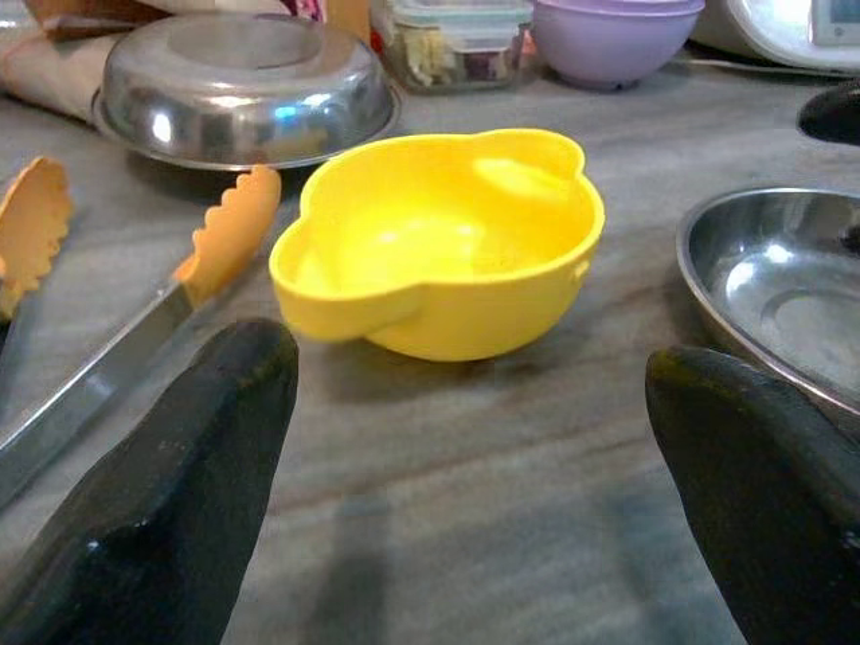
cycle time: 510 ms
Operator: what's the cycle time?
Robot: The cycle time is 510 ms.
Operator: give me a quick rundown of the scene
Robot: A grey, streaked countertop with a yellow bowl in the middle, between two dark gripper fingers. Orange-tipped metal tongs are on the left and a shiny metal dish is on the right. Behind them are an upside-down metal bowl, a clear food container and a purple bowl.
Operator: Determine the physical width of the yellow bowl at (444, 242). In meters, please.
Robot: 0.102 metres.
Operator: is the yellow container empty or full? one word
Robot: Empty
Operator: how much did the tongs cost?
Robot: Can't tell the price of the tongs from a photo.
